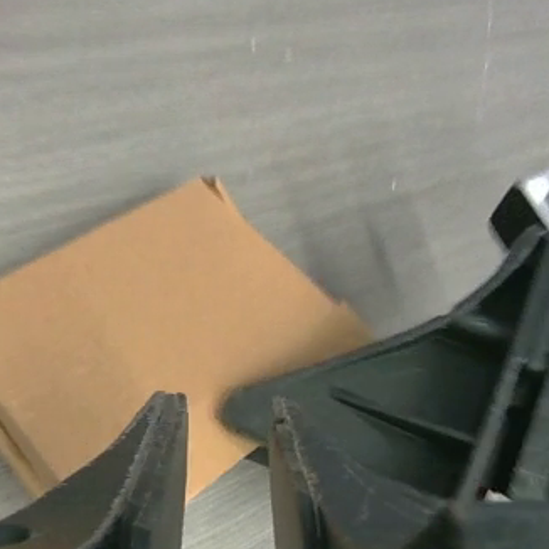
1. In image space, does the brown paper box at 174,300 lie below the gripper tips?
no
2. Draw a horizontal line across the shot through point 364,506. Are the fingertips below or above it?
above
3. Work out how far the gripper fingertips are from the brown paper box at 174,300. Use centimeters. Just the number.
10
